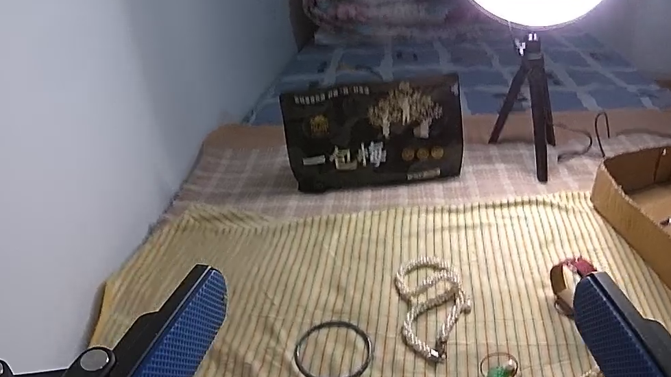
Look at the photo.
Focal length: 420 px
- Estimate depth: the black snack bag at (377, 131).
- Around 0.564 meters.
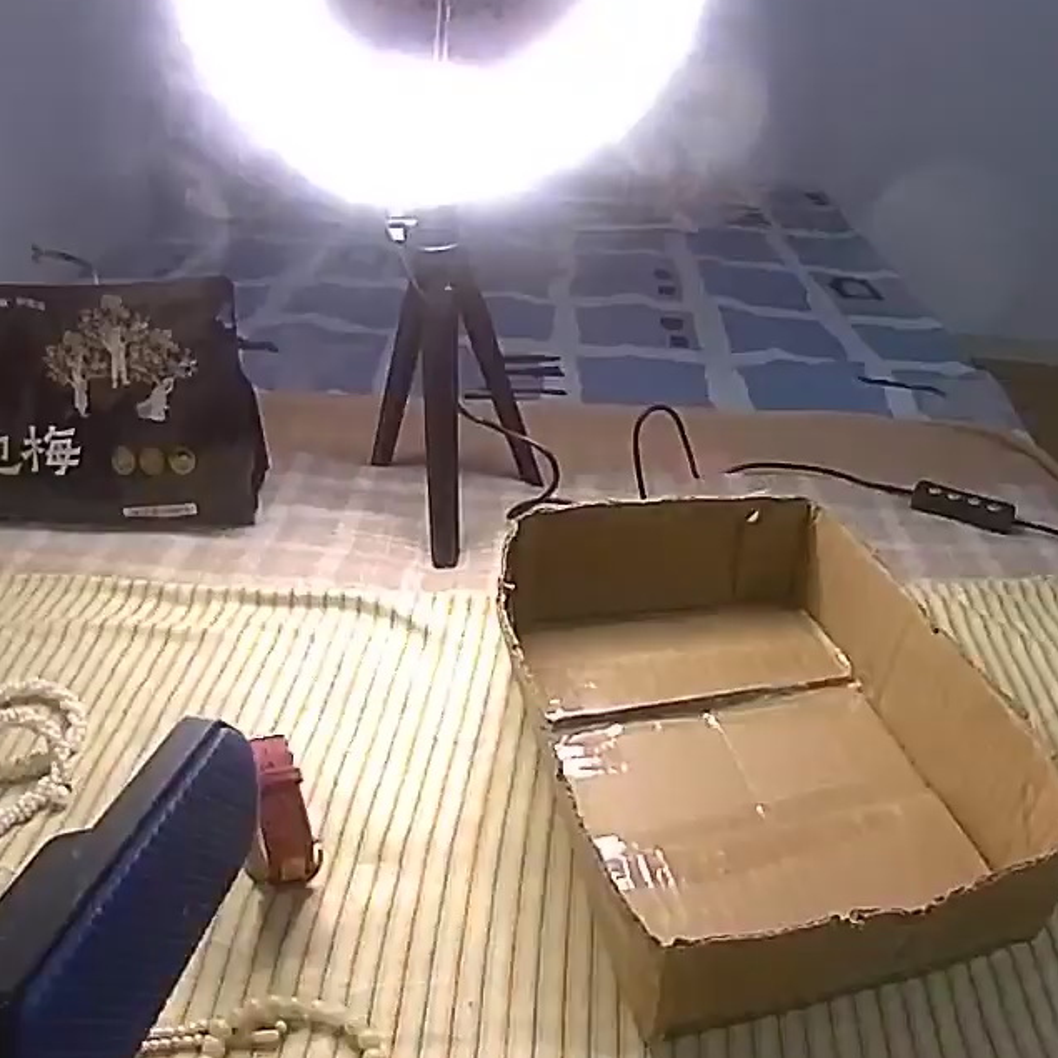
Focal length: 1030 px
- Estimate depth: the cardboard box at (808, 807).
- Around 0.409 meters.
